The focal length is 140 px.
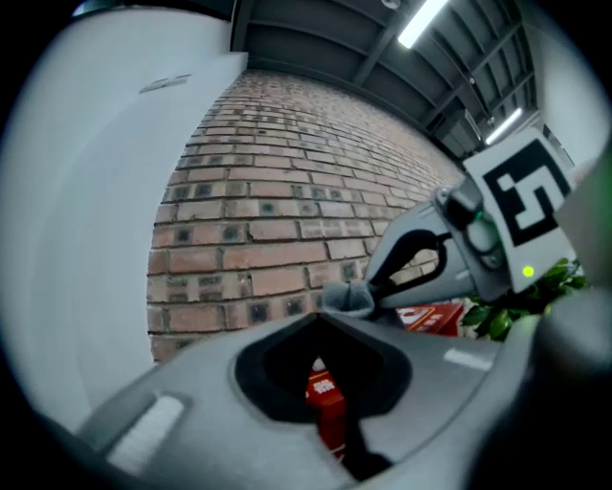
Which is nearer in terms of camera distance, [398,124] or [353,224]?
[353,224]

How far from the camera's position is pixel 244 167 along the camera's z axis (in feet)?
1.212

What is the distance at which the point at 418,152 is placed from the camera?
3.383ft

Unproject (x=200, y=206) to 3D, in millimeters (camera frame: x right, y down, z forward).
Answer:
(-270, -89, 291)

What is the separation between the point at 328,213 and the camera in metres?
0.401

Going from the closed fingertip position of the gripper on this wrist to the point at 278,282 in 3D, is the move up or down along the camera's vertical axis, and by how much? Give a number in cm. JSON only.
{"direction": "down", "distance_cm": 3.1}

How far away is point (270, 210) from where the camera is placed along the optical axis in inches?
13.65

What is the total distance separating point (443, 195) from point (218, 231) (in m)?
0.374

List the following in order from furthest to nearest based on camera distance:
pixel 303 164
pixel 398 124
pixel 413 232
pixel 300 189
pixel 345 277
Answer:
1. pixel 398 124
2. pixel 303 164
3. pixel 300 189
4. pixel 345 277
5. pixel 413 232

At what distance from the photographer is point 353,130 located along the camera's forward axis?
69.3 cm

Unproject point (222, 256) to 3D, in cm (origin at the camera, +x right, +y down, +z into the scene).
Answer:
(-18.9, 2.7, 27.4)

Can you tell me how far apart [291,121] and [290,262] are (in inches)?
25.17

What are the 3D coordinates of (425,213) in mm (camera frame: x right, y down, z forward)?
(105, -27, 113)

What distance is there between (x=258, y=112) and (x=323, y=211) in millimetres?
590

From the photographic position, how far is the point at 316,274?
328 millimetres

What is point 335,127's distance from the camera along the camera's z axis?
2.079 ft

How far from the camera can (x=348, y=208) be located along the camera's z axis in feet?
1.425

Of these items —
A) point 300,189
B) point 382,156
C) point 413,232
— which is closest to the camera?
point 413,232

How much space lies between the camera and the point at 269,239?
0.320 m

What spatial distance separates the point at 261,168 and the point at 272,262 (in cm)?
28.1

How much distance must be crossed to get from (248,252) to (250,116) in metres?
0.608

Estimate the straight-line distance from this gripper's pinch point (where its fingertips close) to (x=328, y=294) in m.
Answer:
0.024

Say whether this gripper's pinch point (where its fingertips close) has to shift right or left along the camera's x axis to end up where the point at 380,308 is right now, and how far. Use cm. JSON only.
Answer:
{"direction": "right", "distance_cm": 6.0}

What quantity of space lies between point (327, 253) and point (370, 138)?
82.1 cm

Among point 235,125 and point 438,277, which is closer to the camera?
point 438,277

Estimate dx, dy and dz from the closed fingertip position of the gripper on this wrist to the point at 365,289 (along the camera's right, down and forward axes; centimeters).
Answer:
(4.2, -1.0, 1.6)

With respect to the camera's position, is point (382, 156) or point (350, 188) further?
point (382, 156)
